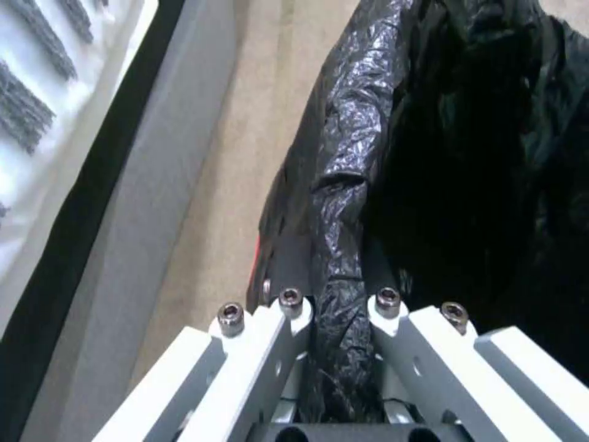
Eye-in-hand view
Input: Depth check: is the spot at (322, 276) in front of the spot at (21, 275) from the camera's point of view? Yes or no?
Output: yes
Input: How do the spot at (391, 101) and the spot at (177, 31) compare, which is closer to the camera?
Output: spot at (391, 101)
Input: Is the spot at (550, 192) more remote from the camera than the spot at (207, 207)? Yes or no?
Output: no
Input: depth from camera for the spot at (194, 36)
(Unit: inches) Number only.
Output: 24.9
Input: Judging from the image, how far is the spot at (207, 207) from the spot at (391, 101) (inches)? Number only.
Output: 21.8
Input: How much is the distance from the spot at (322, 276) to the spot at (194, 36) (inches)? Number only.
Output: 25.8
